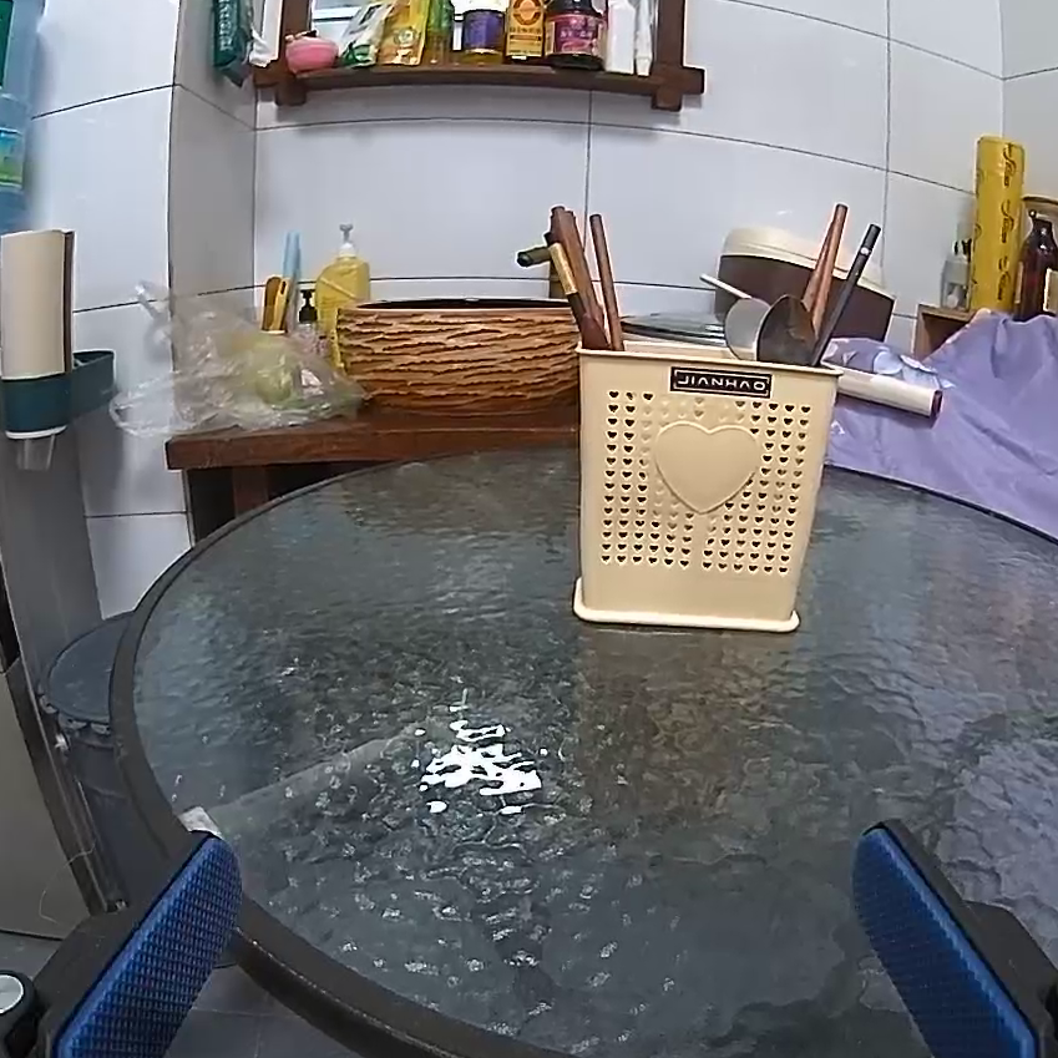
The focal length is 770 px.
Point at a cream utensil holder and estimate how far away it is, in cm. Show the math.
Position in the image: (704, 491)
Opposite edges: (582, 480), (817, 492)
Span in pixels = √((817 - 582)² + (492 - 480)²) = 235 px
Physical span ≈ 13.0 cm
Distance = focal length × physical span / span in pixels = 770 × 13.0 / 235 = 42.6 cm
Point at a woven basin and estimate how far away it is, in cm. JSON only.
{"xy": [459, 354], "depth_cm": 90.2}
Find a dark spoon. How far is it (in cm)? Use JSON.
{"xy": [789, 329], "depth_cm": 40.1}
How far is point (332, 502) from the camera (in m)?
0.642
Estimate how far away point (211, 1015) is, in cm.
87.0
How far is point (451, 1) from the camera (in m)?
0.972
